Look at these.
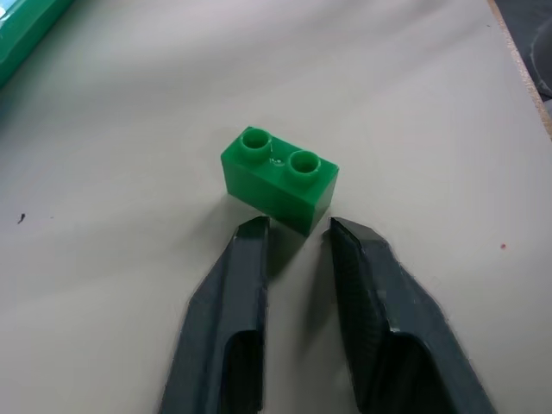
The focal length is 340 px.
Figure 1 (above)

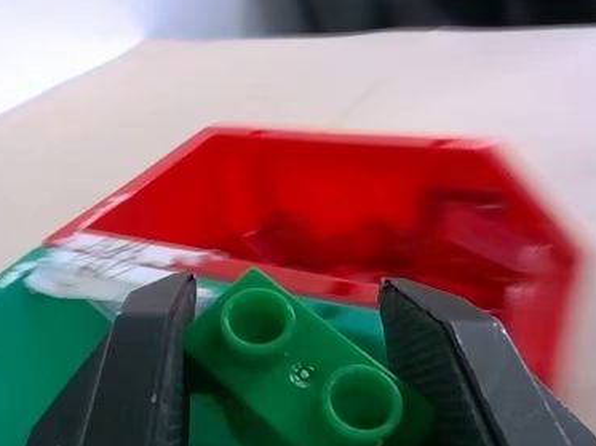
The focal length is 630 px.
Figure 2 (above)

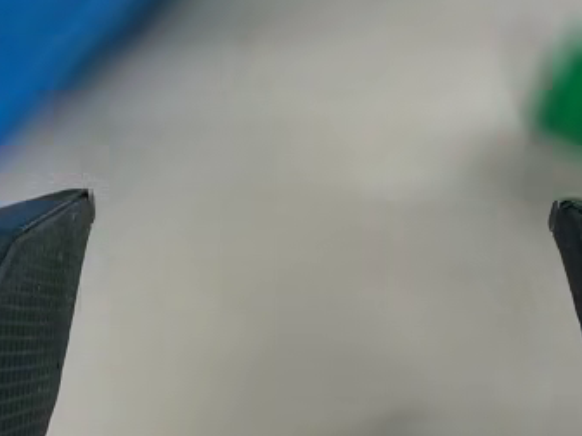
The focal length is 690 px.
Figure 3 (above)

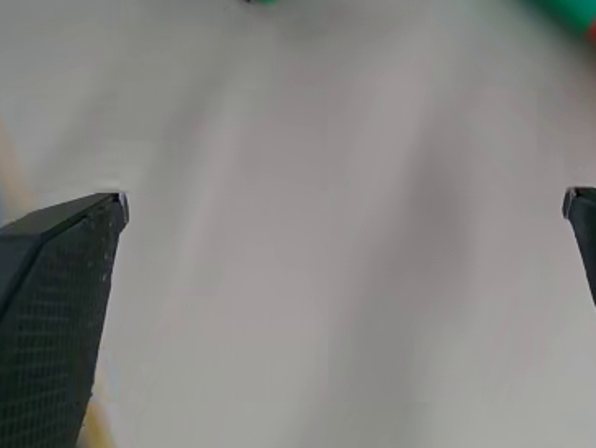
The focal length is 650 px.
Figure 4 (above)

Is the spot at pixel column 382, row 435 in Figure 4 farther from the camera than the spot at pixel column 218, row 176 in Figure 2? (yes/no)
no
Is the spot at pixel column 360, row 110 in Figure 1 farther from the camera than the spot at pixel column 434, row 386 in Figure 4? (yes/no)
no
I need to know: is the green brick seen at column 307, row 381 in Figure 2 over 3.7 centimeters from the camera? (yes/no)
yes
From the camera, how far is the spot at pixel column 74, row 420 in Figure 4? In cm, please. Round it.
8
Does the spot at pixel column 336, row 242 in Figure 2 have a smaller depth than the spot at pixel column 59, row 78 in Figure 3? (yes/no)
no
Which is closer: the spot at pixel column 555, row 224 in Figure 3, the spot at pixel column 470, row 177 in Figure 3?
spot at pixel column 555, row 224 in Figure 3
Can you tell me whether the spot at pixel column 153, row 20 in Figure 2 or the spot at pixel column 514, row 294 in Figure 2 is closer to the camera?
spot at pixel column 514, row 294 in Figure 2
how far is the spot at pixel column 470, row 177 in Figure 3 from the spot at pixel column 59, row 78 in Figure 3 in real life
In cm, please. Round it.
10
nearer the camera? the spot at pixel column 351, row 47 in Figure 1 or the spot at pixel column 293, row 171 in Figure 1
spot at pixel column 293, row 171 in Figure 1
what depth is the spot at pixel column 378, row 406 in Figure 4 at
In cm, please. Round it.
18
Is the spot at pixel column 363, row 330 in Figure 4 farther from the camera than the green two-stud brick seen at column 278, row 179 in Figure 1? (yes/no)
yes
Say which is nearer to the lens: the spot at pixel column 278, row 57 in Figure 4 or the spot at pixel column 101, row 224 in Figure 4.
spot at pixel column 101, row 224 in Figure 4
